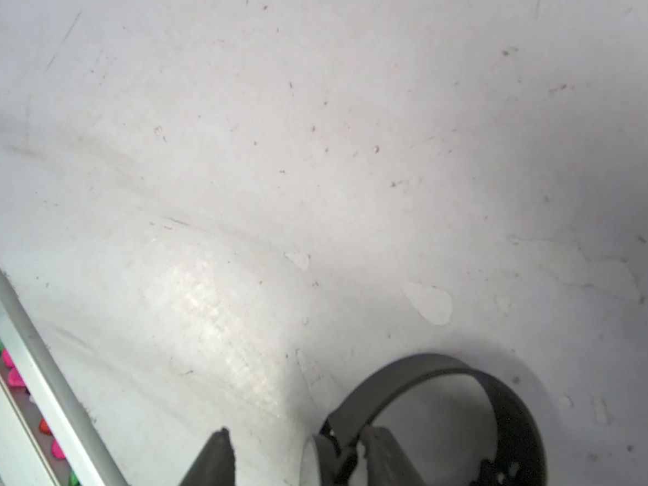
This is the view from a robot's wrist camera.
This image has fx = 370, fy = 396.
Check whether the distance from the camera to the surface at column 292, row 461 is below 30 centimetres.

yes

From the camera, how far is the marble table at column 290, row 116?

The marble table at column 290, row 116 sits about 13.9 centimetres away.

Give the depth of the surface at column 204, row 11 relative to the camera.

14.6 centimetres or so.

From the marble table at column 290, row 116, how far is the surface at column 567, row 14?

Estimated: 9.9 centimetres.

